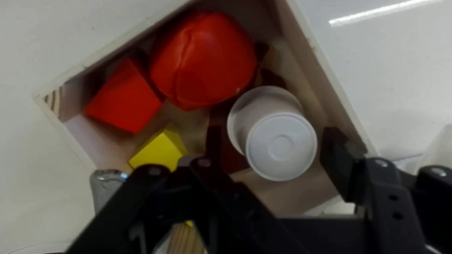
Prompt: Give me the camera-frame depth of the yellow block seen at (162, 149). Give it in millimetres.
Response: 189 mm

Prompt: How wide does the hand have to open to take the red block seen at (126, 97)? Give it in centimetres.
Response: 3.1 cm

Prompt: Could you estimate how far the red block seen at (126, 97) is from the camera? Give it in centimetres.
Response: 17.0 cm

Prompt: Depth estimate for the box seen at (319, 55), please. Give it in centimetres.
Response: 15.0 cm

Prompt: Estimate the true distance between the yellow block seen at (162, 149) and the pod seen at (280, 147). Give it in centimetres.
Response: 7.1 cm

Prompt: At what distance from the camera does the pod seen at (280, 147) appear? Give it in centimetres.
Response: 15.9 cm

